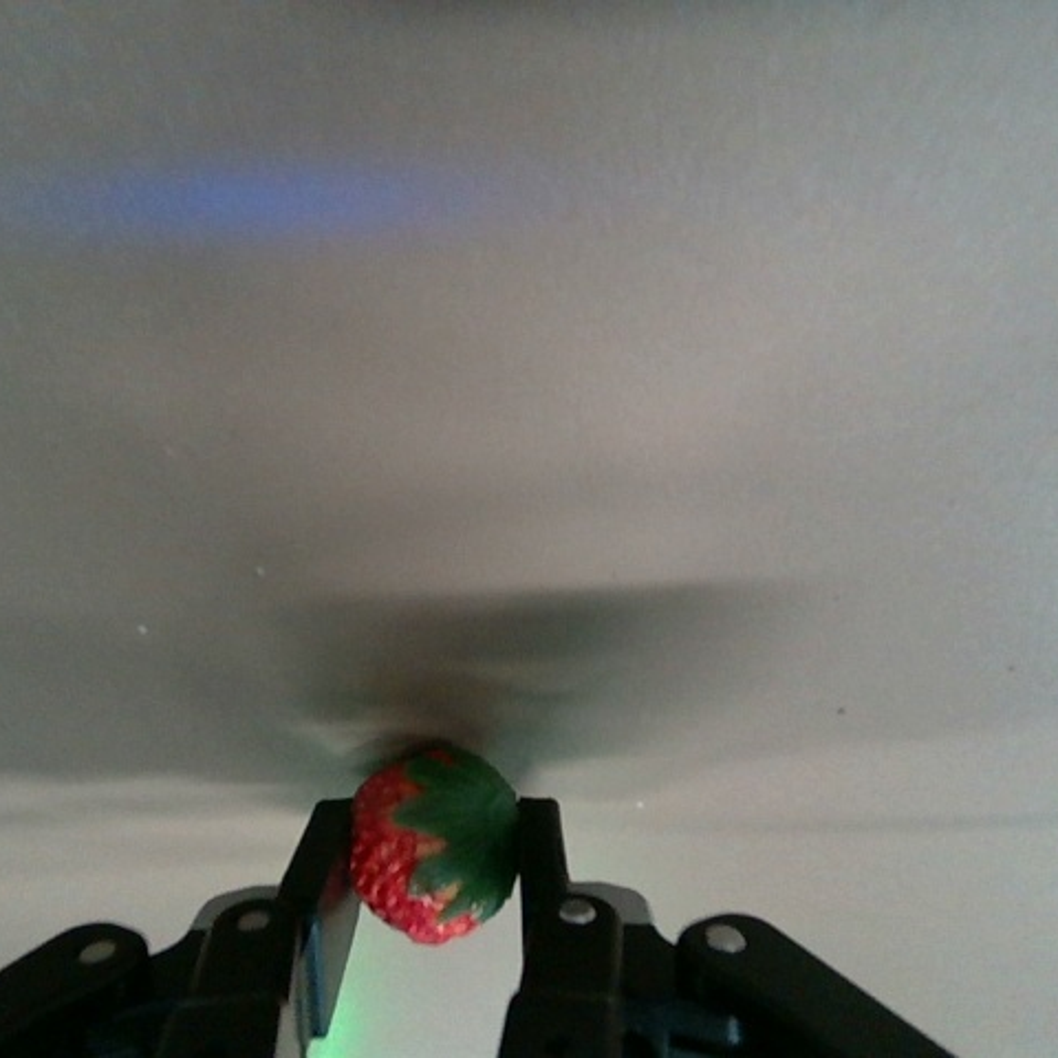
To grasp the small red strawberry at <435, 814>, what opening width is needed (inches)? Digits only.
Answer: 1.1
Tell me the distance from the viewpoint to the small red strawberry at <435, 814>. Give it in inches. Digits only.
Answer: 5.5
